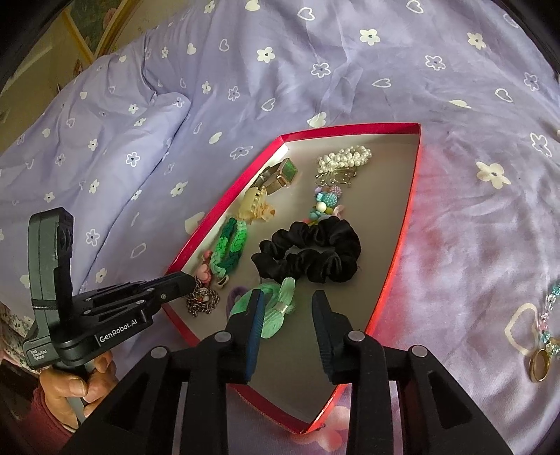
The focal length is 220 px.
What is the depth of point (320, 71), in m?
0.35
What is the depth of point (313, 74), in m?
0.35
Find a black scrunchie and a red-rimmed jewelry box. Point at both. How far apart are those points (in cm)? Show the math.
Black scrunchie: pixel (337, 264), depth ≈ 13.5 cm
Red-rimmed jewelry box: pixel (288, 387), depth ≈ 11.3 cm
Gap across the image ≈ 8.4 cm
Depth gap = 13.5 - 11.3 = 2.2 cm
Straight-line distance = √(gap across the image² + depth gap²) = √(8.4² + 2.2²) = 8.7 cm
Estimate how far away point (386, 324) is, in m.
0.12
